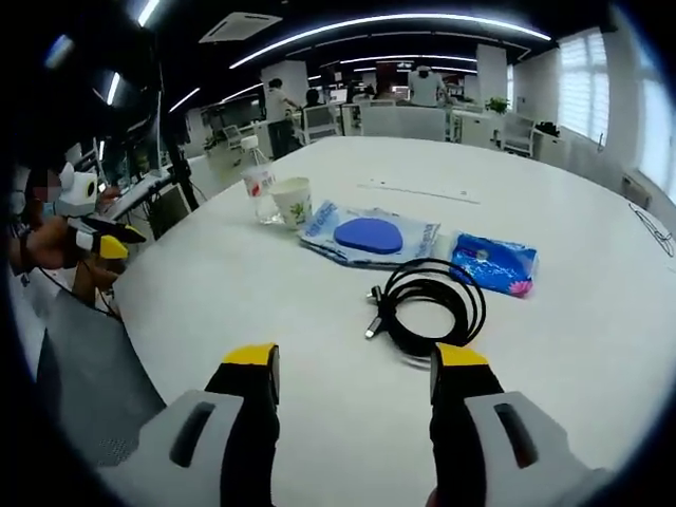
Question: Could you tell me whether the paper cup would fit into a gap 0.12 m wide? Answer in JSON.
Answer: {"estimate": true}

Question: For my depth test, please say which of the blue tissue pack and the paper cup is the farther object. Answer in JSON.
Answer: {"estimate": "paper cup"}

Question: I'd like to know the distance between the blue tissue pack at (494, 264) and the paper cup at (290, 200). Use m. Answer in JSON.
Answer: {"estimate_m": 0.328}

